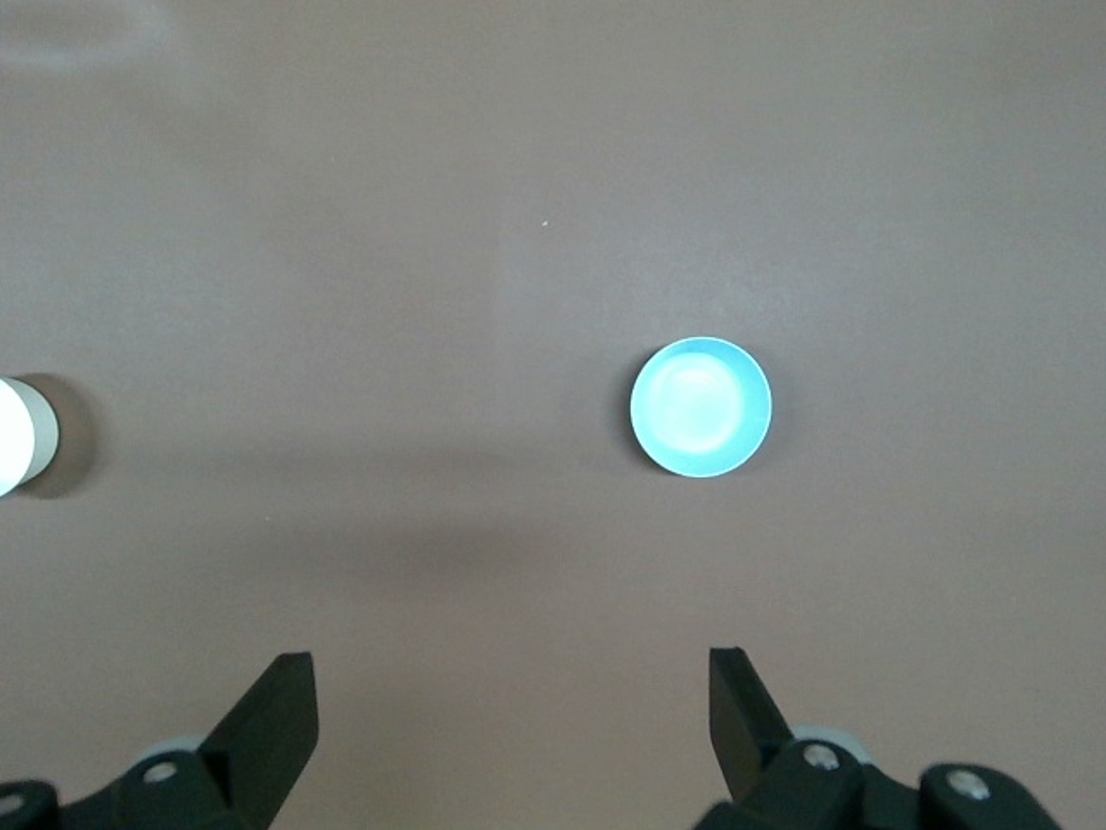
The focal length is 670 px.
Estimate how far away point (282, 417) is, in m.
0.63
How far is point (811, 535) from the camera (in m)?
0.62
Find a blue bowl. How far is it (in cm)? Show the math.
Location: (700, 402)
Edges: (631, 407), (771, 407)
Span in pixels = 771 - 631 = 140 px
Real span ~ 12.3 cm
Depth = focal length * real span / span in pixels = 670 * 12.3 / 140 = 58.9 cm
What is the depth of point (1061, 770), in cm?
63.2
